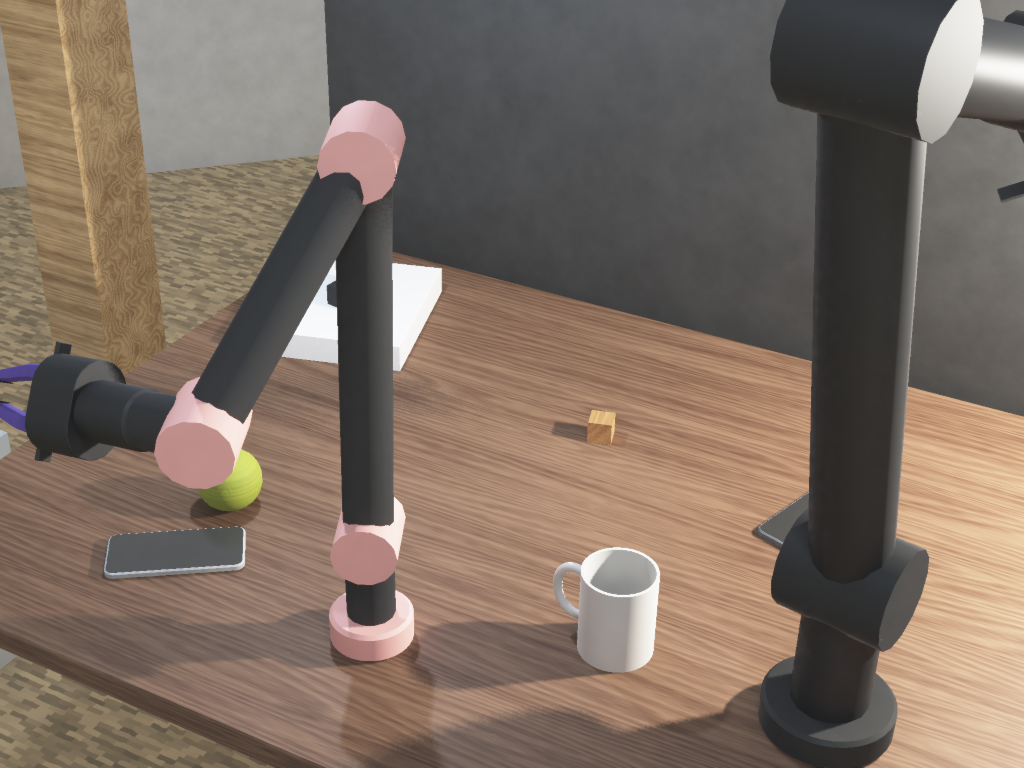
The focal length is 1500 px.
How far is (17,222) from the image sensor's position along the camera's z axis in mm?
4555

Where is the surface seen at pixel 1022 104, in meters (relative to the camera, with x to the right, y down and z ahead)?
(0.398, -0.218, 1.169)

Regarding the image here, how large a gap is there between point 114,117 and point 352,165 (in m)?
1.70

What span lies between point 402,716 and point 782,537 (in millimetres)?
507

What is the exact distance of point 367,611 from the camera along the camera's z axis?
1525 mm

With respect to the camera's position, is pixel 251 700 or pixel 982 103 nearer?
pixel 982 103

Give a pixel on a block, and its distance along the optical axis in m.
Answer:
(601, 427), 1.879 m

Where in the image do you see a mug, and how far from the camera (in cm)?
(612, 618), 149.7 cm

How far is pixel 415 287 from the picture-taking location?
2.16m

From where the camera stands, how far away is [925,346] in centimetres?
201.7

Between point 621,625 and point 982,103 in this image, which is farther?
point 621,625

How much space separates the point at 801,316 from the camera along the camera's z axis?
6.843 ft

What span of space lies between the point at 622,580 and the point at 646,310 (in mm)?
714

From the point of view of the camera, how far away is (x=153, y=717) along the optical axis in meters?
2.77

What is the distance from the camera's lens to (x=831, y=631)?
1.37 m

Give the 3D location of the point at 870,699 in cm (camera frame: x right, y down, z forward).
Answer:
(34.4, 30.3, 144.0)

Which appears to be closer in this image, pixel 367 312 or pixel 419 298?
pixel 367 312

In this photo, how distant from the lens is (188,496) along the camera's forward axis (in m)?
1.78

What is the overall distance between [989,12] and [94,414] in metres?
1.14
